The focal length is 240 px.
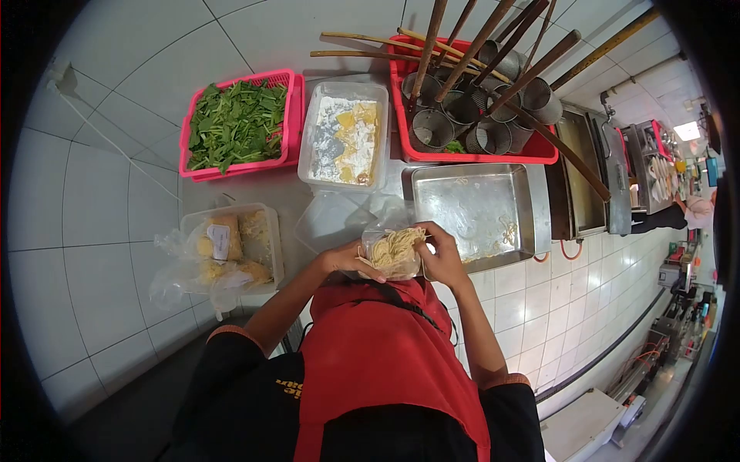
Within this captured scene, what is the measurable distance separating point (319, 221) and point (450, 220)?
0.343 meters

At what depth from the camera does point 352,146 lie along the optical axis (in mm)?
503

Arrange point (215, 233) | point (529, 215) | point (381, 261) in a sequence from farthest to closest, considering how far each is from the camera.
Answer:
point (529, 215) → point (215, 233) → point (381, 261)

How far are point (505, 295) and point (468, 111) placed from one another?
1432 mm

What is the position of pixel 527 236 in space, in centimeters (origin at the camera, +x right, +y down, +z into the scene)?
(45.1, 1.5, 57.2)

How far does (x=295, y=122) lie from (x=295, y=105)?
52mm

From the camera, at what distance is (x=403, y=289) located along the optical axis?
48.5 centimetres

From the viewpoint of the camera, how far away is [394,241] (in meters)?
0.461

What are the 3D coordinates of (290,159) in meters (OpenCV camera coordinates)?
(-0.203, -0.182, 0.562)

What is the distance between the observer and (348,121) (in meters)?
0.502

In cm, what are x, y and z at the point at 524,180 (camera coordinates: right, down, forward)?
(43.7, -14.4, 56.0)

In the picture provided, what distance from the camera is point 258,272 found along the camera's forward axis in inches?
21.52

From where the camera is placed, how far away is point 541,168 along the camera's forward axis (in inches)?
23.95

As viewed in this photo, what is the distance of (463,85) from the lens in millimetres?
497

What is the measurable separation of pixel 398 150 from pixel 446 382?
1.639 ft

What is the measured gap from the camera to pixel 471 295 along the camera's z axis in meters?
0.401

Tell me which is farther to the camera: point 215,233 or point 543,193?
point 543,193

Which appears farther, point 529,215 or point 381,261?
point 529,215

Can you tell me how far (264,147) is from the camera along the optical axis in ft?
1.745

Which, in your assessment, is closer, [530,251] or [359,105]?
[359,105]

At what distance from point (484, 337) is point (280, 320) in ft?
1.257

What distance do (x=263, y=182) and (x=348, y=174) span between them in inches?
10.72

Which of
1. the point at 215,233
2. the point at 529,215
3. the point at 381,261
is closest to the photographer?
the point at 381,261
